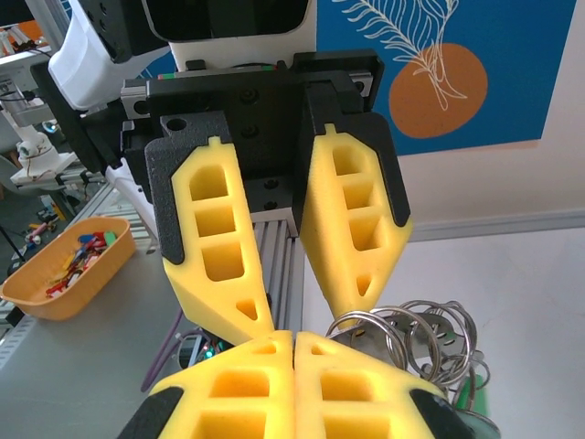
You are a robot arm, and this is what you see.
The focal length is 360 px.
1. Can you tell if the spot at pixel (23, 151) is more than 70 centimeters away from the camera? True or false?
true
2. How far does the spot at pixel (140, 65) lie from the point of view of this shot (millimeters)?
approx. 285 millimeters
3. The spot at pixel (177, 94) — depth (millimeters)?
approx. 116 millimeters
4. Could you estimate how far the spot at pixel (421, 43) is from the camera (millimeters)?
approx. 559 millimeters
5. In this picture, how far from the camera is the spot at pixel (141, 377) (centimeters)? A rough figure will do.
approx. 54 centimeters
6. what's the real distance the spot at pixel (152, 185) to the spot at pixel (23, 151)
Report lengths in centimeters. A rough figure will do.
approx. 131 centimeters
